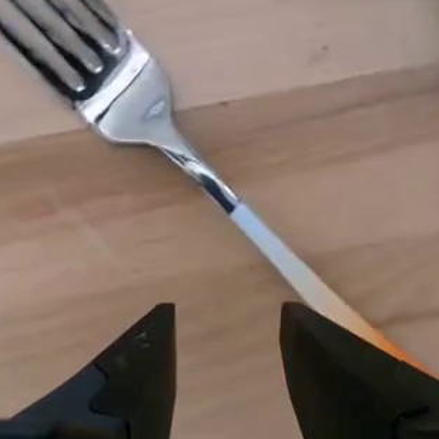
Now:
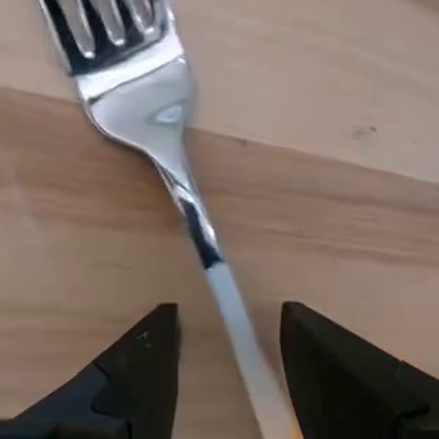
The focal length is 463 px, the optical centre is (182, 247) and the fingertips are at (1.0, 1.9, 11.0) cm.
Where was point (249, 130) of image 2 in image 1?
[224, 93]
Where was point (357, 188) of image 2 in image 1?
[331, 101]
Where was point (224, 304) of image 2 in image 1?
[259, 236]
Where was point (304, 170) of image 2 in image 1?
[281, 104]
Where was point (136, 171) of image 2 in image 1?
[149, 161]
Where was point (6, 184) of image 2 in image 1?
[60, 209]
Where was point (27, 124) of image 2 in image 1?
[58, 158]
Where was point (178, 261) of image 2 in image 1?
[210, 215]
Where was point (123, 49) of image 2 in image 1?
[104, 73]
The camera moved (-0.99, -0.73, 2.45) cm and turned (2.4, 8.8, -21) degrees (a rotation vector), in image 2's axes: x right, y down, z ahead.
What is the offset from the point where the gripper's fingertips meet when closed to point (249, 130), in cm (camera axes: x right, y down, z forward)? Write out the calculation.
In image 1: (224, 93)
Lens distortion: small
Corrected for the turn = (224, 93) rotated by (-2.4, -8.8, 21) degrees = (202, 127)
Disparity in x = 202 - 249 = -47 px
Pixels from centre = 202 - 182 = 20 px
Depth = (focal length × move right - pixels from centre × move ahead) / disparity = (463 × (-0.99) - 20 × 2.45) / (-47) = (-458.37 - 49) / (-47) = -507.37 / (-47) = 10.8 cm
Right of the camera = (x - centre x) × depth / focal length = (249 - 182) × 10.8 / 463 = 1.6 cm
Down from the camera = (y - centre y) × depth / focal length = (130 - 247) × 10.8 / 463 = -2.7 cm
From the fingertips = (right, down, depth) - fingertips = (1.6, -2.7, 10.8) - (1.0, 1.9, 11.0) = (0.6, -4.6, -0.2) cm
If I closed now, would that point be between the fingertips? no
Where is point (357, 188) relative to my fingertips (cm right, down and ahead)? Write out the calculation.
In image 1: (331, 101)
Lens distortion: small
Corrected for the turn = (331, 101) rotated by (-2.4, -8.8, 21) degrees = (292, 174)
Disparity in x = 292 - 357 = -65 px
Pixels from centre = 292 - 182 = 110 px
Depth = (focal length × move right - pixels from centre × move ahead) / disparity = (463 × (-0.99) - 110 × 2.45) / (-65) = (-458.37 - 269.5) / (-65) = -727.87 / (-65) = 11.2 cm
Right of the camera = (x - centre x) × depth / focal length = (357 - 182) × 11.2 / 463 = 4.2 cm
Down from the camera = (y - centre y) × depth / focal length = (188 - 247) × 11.2 / 463 = -1.4 cm
From the fingertips = (right, down, depth) - fingertips = (4.2, -1.4, 11.2) - (1.0, 1.9, 11.0) = (3.2, -3.3, 0.2) cm
If I closed now, would that point be between the fingertips? no
